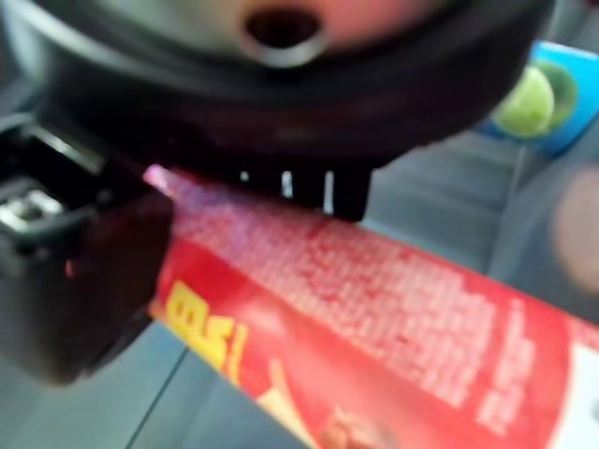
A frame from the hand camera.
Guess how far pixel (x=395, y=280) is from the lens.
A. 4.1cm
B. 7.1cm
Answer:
B
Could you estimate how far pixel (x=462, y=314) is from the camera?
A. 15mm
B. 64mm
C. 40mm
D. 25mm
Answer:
B
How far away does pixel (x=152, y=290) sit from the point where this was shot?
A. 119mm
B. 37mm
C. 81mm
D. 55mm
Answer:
C
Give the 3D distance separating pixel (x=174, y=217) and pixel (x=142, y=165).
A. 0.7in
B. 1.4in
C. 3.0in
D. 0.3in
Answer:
A
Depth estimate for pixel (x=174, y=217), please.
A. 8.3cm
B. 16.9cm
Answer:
A
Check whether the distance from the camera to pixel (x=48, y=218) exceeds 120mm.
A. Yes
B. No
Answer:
B
